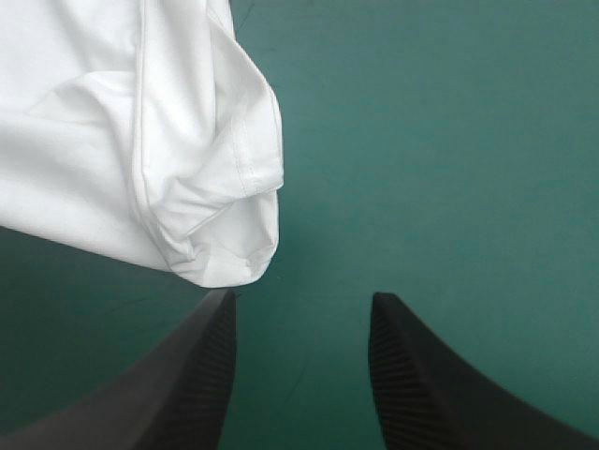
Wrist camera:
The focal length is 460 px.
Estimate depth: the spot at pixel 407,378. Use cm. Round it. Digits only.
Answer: 9
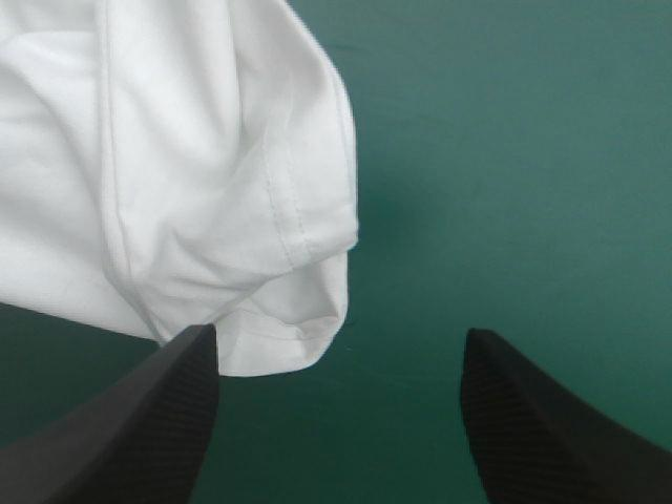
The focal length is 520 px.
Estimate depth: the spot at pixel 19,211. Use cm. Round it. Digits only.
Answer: 18
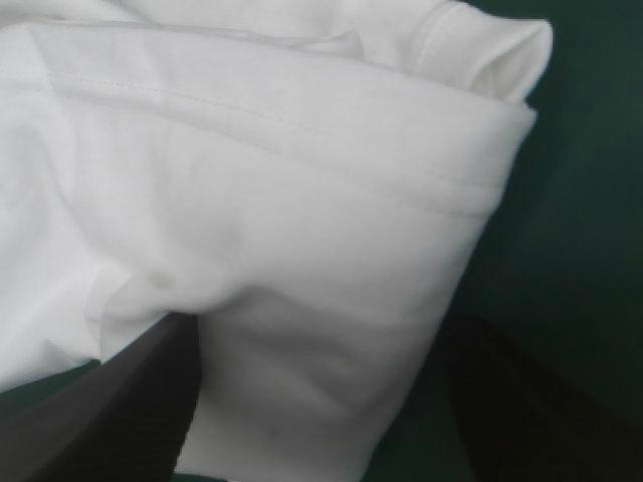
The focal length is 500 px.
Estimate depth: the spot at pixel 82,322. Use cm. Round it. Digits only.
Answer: 14
